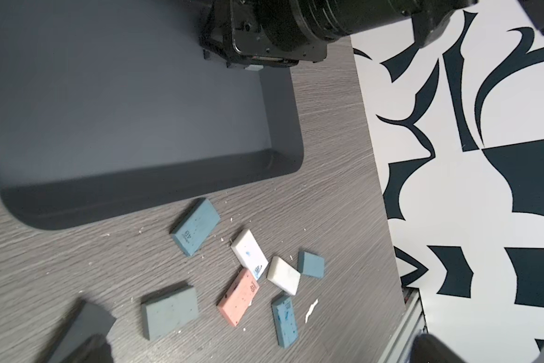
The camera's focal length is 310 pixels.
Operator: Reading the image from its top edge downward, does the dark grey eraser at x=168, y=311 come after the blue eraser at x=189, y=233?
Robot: yes
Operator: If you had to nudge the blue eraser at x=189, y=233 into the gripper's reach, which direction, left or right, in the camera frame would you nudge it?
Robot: right
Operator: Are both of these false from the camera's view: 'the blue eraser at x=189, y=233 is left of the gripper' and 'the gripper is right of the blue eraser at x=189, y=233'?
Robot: no
